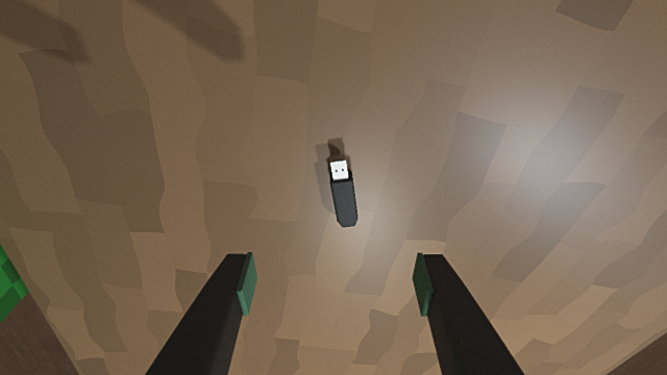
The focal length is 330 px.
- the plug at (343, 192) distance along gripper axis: 6.8 cm
